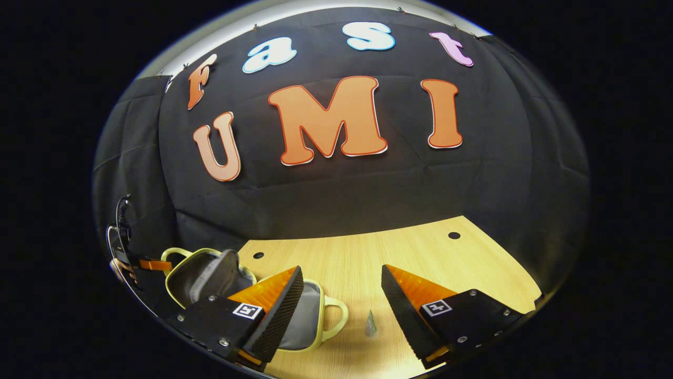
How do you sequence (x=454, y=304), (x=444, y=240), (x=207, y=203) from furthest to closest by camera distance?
(x=207, y=203) > (x=444, y=240) > (x=454, y=304)

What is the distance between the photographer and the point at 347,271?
0.53 m

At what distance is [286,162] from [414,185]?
0.46 metres

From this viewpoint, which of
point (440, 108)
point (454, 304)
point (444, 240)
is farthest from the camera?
point (444, 240)

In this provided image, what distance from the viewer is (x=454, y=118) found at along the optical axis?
1.370ft

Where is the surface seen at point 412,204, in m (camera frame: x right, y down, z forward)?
(0.305, -0.009, 0.623)

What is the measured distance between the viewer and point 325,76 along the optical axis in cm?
38.4

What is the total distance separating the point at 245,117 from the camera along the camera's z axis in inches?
18.26

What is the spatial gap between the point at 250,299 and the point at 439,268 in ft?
1.81

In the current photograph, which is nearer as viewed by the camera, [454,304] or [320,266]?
[454,304]

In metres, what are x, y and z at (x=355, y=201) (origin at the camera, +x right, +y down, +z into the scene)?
(0.082, -0.019, 0.629)

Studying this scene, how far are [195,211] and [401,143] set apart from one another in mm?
1006

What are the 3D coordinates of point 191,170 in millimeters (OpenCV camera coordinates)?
(-660, -190, 590)

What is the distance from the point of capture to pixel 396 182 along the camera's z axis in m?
0.57

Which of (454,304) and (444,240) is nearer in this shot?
(454,304)

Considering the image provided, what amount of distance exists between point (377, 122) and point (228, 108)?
522 millimetres

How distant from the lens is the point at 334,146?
1.669ft

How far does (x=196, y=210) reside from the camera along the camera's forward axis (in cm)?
70.5

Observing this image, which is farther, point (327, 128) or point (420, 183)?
point (420, 183)

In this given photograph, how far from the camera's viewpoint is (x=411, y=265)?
496mm

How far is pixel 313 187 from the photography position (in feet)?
1.98

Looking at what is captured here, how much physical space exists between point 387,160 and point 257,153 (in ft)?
1.45

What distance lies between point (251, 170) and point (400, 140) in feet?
1.75
